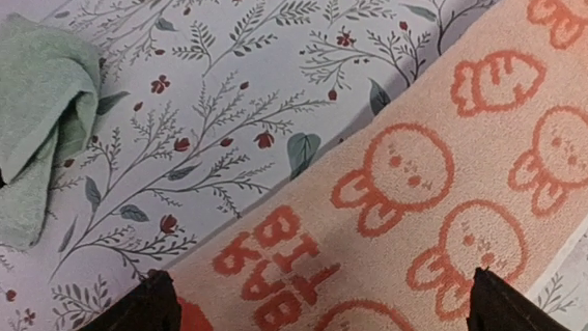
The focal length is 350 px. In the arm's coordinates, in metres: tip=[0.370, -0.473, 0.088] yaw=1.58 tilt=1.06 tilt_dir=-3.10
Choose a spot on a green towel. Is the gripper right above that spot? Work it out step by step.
Green towel: pixel (46, 70)
Spot straight below the gripper: (332, 309)
Gap right in the picture ≈ -0.214 m
Gap up in the picture ≈ 0.139 m
Picture right, in the arm's axes = (cos(yaw), sin(yaw)) = (cos(1.58), sin(1.58)) = (-0.009, 1.000)
Picture up, in the arm's axes = (-sin(yaw), cos(yaw)) = (-1.000, -0.009)
Move = gap right * picture right + gap up * picture up = -0.214 * (-0.009, 1.000) + 0.139 * (-1.000, -0.009) = (-0.137, -0.215) m
New position = tip + move = (0.370, -0.473) + (-0.137, -0.215) = (0.233, -0.688) m
Length of the move = sqrt((-0.137)^2 + (-0.215)^2) = 0.255 m
Lined up (within 0.02 m)? 0.255 >= 0.02, so no
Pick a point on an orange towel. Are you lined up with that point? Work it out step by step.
Orange towel: pixel (493, 163)
Spot straight below the gripper: (332, 309)
Gap right in the picture ≈ 0.090 m
Gap up in the picture ≈ 0.070 m
Picture right, in the arm's axes = (cos(yaw), sin(yaw)) = (cos(1.58), sin(1.58)) = (-0.009, 1.000)
Picture up, in the arm's axes = (-sin(yaw), cos(yaw)) = (-1.000, -0.009)
Move = gap right * picture right + gap up * picture up = 0.090 * (-0.009, 1.000) + 0.070 * (-1.000, -0.009) = (-0.071, 0.089) m
New position = tip + move = (0.370, -0.473) + (-0.071, 0.089) = (0.299, -0.384) m
Length of the move = sqrt((-0.071)^2 + 0.089^2) = 0.114 m
Lined up (within 0.02 m)? 0.114 >= 0.02, so no
